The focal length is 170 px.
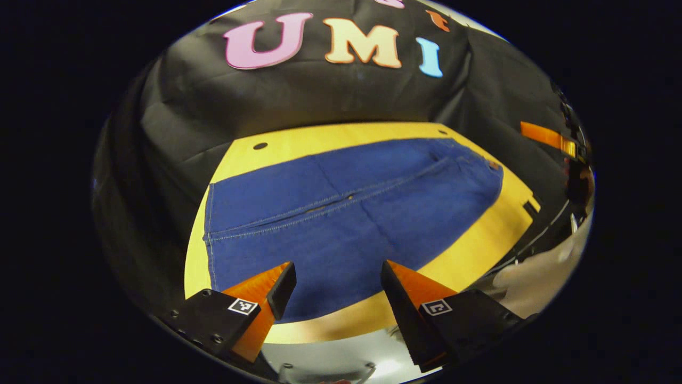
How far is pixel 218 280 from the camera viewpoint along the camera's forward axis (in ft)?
0.599

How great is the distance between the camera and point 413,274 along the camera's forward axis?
0.349ft

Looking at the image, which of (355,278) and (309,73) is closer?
(355,278)

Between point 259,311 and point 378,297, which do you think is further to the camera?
point 378,297

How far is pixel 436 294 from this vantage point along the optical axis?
7.5 cm

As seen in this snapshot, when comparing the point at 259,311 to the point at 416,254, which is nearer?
the point at 259,311

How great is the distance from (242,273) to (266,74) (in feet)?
2.059

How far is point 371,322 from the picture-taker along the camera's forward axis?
161 millimetres

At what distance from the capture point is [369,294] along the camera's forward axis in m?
0.191

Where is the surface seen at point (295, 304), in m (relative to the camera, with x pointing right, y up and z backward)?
(-0.059, -0.164, -0.175)

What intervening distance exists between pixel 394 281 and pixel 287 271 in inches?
3.15

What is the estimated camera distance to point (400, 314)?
7.6 cm

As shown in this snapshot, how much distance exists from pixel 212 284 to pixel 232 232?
0.114m

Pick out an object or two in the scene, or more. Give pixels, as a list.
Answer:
- yellow table [479,250]
- cuffs [211,213]
- jeans [346,213]

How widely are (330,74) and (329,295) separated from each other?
2.265 ft

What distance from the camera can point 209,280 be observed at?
7.12 inches

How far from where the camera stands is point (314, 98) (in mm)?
522

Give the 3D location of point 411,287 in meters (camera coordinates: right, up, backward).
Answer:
(0.046, -0.068, -0.088)
